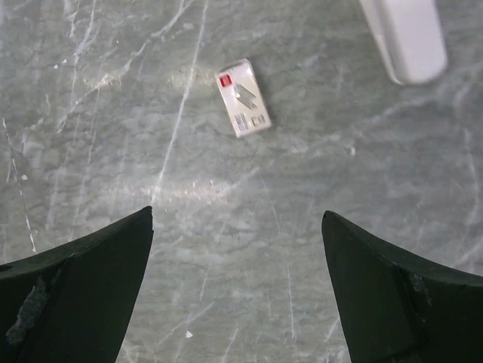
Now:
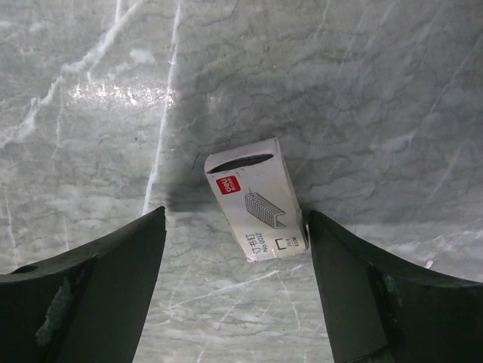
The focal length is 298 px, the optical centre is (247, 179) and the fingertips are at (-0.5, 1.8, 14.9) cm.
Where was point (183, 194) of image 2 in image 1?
[201, 107]
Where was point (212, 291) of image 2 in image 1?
[215, 195]
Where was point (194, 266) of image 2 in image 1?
[204, 169]
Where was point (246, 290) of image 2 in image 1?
[238, 190]
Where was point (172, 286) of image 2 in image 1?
[188, 193]
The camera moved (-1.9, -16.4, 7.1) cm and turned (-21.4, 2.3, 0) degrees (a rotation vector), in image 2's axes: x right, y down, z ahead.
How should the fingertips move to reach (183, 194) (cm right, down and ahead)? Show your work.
Match in image 1: (201, 107)
Lens distortion: small
With the camera's turn undone = (201, 107) rotated by (21.4, -2.3, 0) degrees = (179, -31)
Shift in y = -31 - 194 = -225 px
Pixels from centre = -31 - 179 = -210 px
Depth = (focal length × move down - pixels from centre × move ahead) / shift = (298 × (-16.4) - (-210) × 7.1) / (-225) = (-4887.2 - (-1491)) / (-225) = -3396.2 / (-225) = 15.1 cm
Right of the camera = (x - centre x) × depth / focal length = (183 - 247) × 15.1 / 298 = -3.2 cm
Down from the camera = (y - centre y) × depth / focal length = (194 - 179) × 15.1 / 298 = 0.8 cm
Offset = (right, down, depth) - fingertips = (-3.2, 0.8, 15.1) - (-0.5, 1.8, 14.9) = (-2.7, -1.0, 0.2) cm
Between the fingers? maybe
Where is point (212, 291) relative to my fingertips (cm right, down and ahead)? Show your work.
Match in image 1: (215, 195)
Lens distortion: small
With the camera's turn undone = (215, 195) rotated by (21.4, -2.3, 0) degrees = (201, 80)
Shift in y = 80 - 291 = -211 px
Pixels from centre = 80 - 179 = -99 px
Depth = (focal length × move down - pixels from centre × move ahead) / shift = (298 × (-16.4) - (-99) × 7.1) / (-211) = (-4887.2 - (-702.9)) / (-211) = -4184.3 / (-211) = 19.8 cm
Right of the camera = (x - centre x) × depth / focal length = (212 - 247) × 19.8 / 298 = -2.3 cm
Down from the camera = (y - centre y) × depth / focal length = (291 - 179) × 19.8 / 298 = 7.4 cm
Offset = (right, down, depth) - fingertips = (-2.3, 7.4, 19.8) - (-0.5, 1.8, 14.9) = (-1.8, 5.6, 4.9) cm
Between the fingers? no
